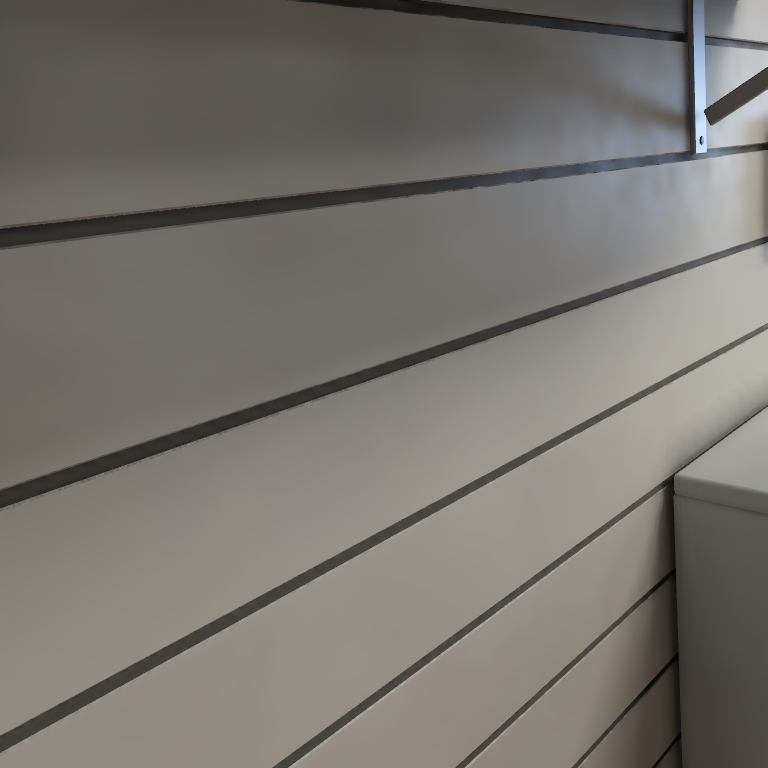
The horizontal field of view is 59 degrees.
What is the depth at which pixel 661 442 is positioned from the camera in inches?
25.30

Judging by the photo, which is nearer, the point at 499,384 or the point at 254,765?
the point at 254,765

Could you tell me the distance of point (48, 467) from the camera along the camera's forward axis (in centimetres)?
28.2

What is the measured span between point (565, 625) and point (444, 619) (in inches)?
6.09

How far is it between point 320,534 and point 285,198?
0.18 m

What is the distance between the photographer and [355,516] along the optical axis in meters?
0.40

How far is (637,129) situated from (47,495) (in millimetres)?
514

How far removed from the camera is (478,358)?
456 millimetres

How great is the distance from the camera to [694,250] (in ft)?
2.13

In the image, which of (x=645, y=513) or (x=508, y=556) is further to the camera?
(x=645, y=513)

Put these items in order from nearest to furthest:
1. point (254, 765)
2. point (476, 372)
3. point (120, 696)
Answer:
point (120, 696) < point (254, 765) < point (476, 372)

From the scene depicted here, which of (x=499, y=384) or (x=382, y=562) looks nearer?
(x=382, y=562)

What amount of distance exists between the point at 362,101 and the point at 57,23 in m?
0.16

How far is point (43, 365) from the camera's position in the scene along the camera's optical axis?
0.28m

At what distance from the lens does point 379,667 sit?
422 mm

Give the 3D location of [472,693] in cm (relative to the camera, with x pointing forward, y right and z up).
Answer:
(48.7, 6.3, -22.1)

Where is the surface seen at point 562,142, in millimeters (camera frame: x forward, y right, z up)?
(495, 130, 175)

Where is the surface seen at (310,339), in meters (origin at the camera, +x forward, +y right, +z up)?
(0.364, -0.039, 0.024)

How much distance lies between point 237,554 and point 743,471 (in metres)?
0.50

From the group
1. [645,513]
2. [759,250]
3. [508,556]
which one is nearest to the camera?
[508,556]

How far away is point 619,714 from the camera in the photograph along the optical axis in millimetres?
640

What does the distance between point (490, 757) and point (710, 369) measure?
43.3cm

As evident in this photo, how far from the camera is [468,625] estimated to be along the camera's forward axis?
0.48 meters
